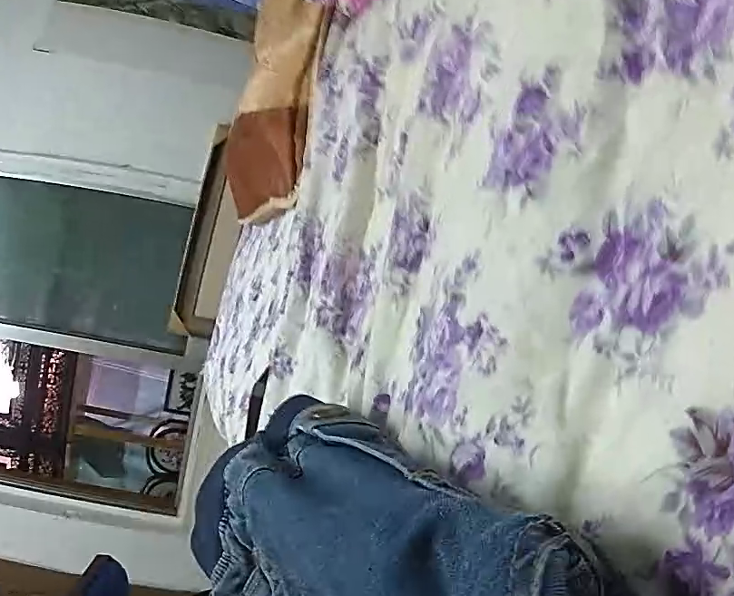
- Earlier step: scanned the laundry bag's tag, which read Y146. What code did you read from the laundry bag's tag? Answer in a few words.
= The code was Y146.
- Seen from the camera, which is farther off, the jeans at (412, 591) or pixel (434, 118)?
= pixel (434, 118)
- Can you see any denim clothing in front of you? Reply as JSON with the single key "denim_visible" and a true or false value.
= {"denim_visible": true}
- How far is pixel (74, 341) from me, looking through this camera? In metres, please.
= 1.623
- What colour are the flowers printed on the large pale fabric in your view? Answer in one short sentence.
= The flowers are purple.
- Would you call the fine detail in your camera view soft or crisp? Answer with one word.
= Soft
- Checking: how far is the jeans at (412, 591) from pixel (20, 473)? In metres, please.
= 2.029
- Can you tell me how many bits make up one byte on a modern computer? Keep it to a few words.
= Eight bits
